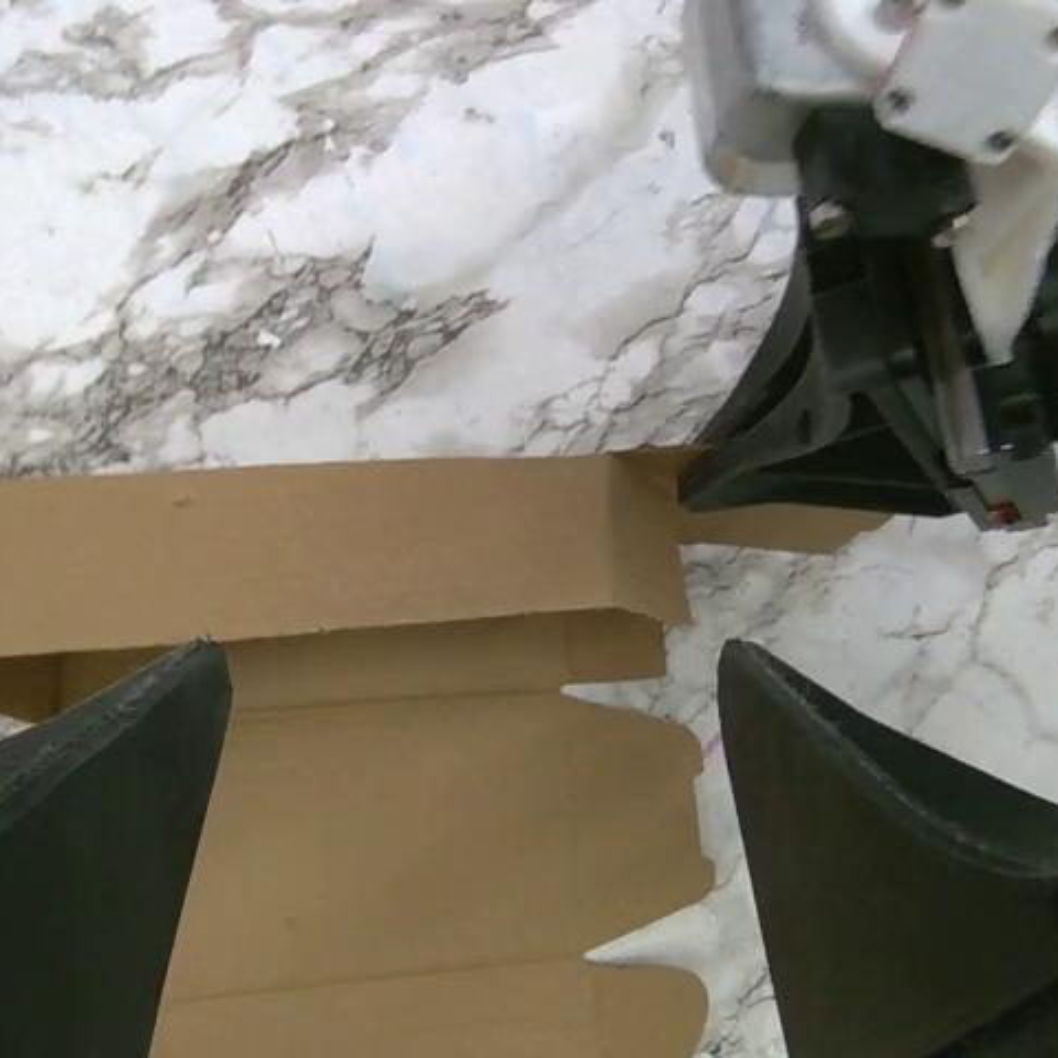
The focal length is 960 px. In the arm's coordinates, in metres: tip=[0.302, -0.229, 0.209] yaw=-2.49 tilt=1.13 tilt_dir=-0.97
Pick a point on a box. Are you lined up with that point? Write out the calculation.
Box: at (450, 836)
Spot straight below the gripper: (430, 731)
Gap right in the image ~ 0.008 m
Gap up in the image ~ -0.036 m
Image right, in the arm's axes = (cos(yaw), sin(yaw)) = (cos(-2.49), sin(-2.49)) = (-0.795, -0.606)
Image up, in the arm's axes = (-sin(yaw), cos(yaw)) = (0.606, -0.795)
Move = gap right * image right + gap up * image up = 0.008 * (-0.795, -0.606) + (-0.036) * (0.606, -0.795) = (-0.028, 0.024) m
New position = tip + move = (0.302, -0.229) + (-0.028, 0.024) = (0.274, -0.205) m
Length of the move = sqrt((-0.028)**2 + 0.024**2) = 0.037 m
Lined up (within 0.02 m)? 0.037 >= 0.02, so no
